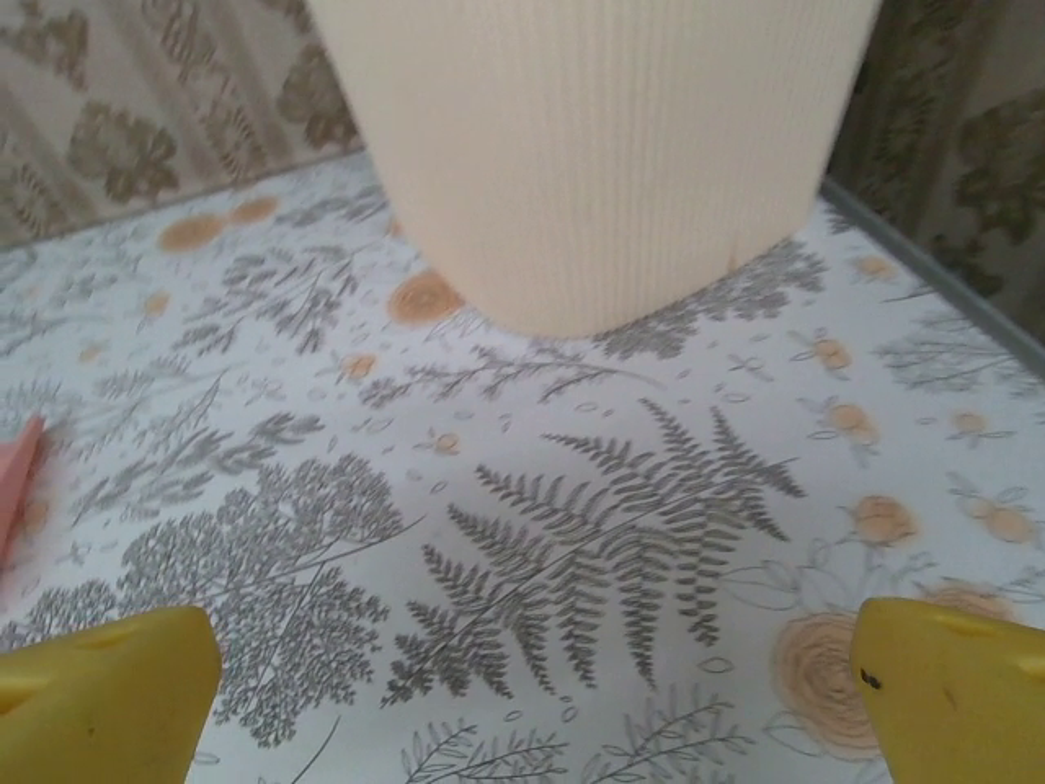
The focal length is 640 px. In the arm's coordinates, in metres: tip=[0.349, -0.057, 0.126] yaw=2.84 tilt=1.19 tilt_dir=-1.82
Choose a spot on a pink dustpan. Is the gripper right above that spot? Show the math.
Pink dustpan: pixel (15, 490)
Spot straight below the gripper: below the image
Error right in the image: about -0.228 m
Error up in the image: about 0.114 m
Image right, in the arm's axes = (cos(yaw), sin(yaw)) = (cos(2.84), sin(2.84)) = (-0.955, 0.297)
Image up, in the arm's axes = (-sin(yaw), cos(yaw)) = (-0.297, -0.955)
Move = error right * image right + error up * image up = -0.228 * (-0.955, 0.297) + 0.114 * (-0.297, -0.955) = (0.184, -0.177) m
Target = tip + move = (0.349, -0.057) + (0.184, -0.177) = (0.533, -0.234) m
Distance to move = sqrt(0.184^2 + (-0.177)^2) = 0.255 m
Lined up (within 0.02 m)? 0.255 >= 0.02, so no
